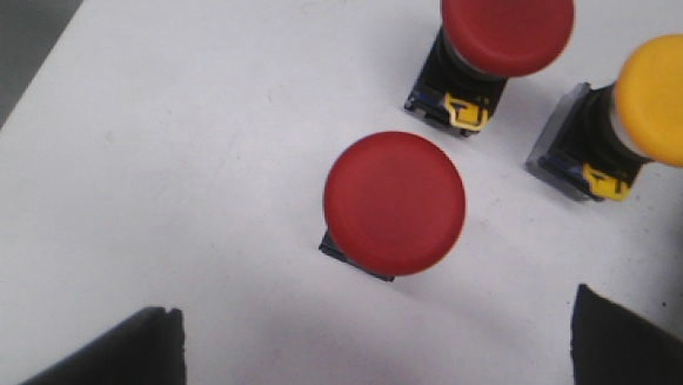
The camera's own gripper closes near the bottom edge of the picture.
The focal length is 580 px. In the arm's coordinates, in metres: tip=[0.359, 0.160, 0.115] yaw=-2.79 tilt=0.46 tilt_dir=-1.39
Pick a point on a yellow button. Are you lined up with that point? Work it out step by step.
Yellow button: pixel (680, 103)
Spot straight below the gripper: (345, 324)
Gap right in the image ~ 0.088 m
Gap up in the image ~ 0.070 m
Image right, in the arm's axes = (cos(yaw), sin(yaw)) = (cos(-2.79), sin(-2.79)) = (-0.939, -0.344)
Image up, in the arm's axes = (-sin(yaw), cos(yaw)) = (0.344, -0.939)
Move = gap right * image right + gap up * image up = 0.088 * (-0.939, -0.344) + 0.070 * (0.344, -0.939) = (-0.059, -0.096) m
Target = tip + move = (0.359, 0.160) + (-0.059, -0.096) = (0.300, 0.064) m
Length of the move = sqrt((-0.059)**2 + (-0.096)**2) = 0.113 m
Lined up (within 0.02 m)? 0.113 >= 0.02, so no
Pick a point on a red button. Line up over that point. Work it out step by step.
Red button: pixel (393, 191)
Spot straight below the gripper: (345, 324)
Gap right in the image ~ 0.007 m
Gap up in the image ~ 0.042 m
Image right, in the arm's axes = (cos(yaw), sin(yaw)) = (cos(-2.79), sin(-2.79)) = (-0.939, -0.344)
Image up, in the arm's axes = (-sin(yaw), cos(yaw)) = (0.344, -0.939)
Move = gap right * image right + gap up * image up = 0.007 * (-0.939, -0.344) + 0.042 * (0.344, -0.939) = (0.008, -0.042) m
Target = tip + move = (0.359, 0.160) + (0.008, -0.042) = (0.367, 0.118) m
Length of the move = sqrt(0.008**2 + (-0.042)**2) = 0.043 m
Lined up before the move (within 0.02 m)? 0.043 >= 0.02, so no
